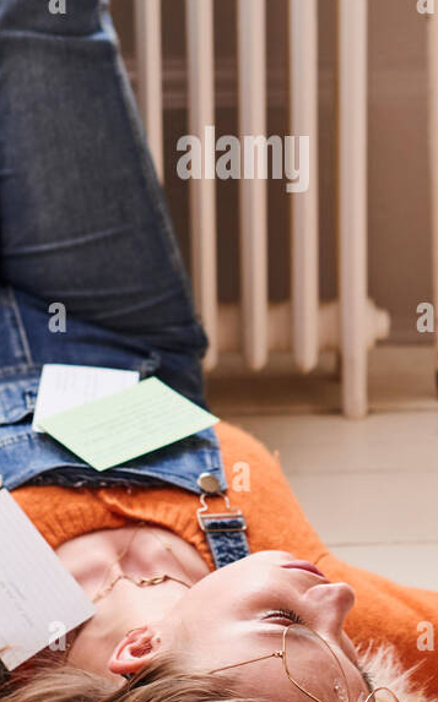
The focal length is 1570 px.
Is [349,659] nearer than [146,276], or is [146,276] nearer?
[349,659]

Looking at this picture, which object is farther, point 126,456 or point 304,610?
point 126,456

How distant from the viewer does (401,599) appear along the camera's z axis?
3.89 feet

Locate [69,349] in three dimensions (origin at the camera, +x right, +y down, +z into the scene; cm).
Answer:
(-13, 0, 142)

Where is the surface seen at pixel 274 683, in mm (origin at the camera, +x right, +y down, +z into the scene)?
(32, 192, 931)

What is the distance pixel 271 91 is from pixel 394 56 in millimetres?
160

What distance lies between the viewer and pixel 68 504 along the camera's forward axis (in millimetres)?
1204

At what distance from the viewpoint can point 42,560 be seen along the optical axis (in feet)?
3.73

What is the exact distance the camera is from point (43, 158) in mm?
1435

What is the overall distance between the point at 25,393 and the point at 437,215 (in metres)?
0.63

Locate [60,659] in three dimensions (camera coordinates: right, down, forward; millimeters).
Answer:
(-108, 211, 1103)

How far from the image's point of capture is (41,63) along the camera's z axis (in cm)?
143

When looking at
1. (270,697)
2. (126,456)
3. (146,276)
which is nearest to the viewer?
(270,697)

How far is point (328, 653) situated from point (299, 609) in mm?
38

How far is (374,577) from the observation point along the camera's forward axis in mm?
1216

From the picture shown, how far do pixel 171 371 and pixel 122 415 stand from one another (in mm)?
198

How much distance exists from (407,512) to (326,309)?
331mm

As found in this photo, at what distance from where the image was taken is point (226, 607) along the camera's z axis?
991mm

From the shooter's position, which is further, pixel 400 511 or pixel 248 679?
pixel 400 511

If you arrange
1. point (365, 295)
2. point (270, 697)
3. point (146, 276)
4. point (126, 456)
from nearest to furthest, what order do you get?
point (270, 697) < point (126, 456) < point (146, 276) < point (365, 295)

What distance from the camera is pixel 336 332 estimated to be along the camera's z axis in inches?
71.6

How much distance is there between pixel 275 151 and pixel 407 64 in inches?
9.4

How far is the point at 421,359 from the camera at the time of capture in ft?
6.45
